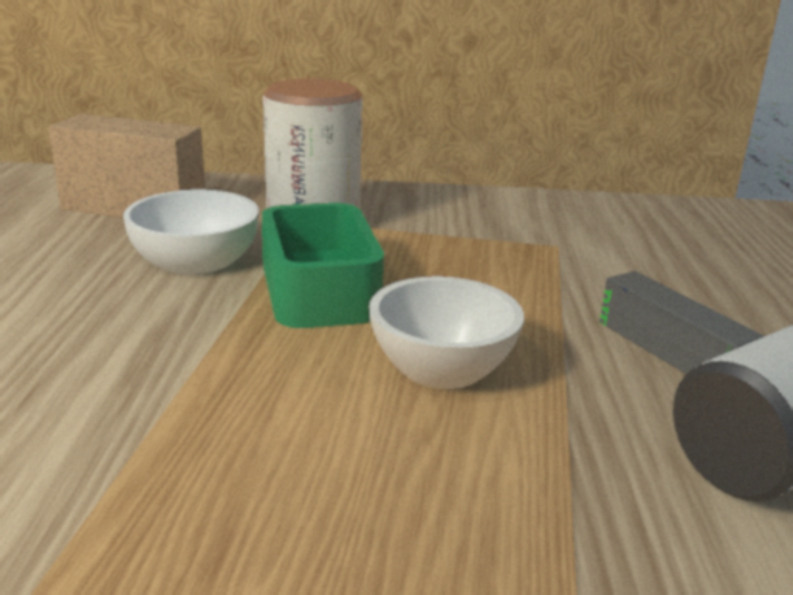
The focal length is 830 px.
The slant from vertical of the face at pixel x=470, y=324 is 32 degrees.
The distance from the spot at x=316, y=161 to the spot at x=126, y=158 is 6.1 in.
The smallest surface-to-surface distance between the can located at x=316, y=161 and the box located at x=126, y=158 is 2.4 in.
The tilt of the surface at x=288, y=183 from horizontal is 90 degrees.
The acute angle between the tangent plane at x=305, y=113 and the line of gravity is 0 degrees.
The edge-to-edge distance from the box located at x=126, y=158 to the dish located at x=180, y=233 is 0.7 in.
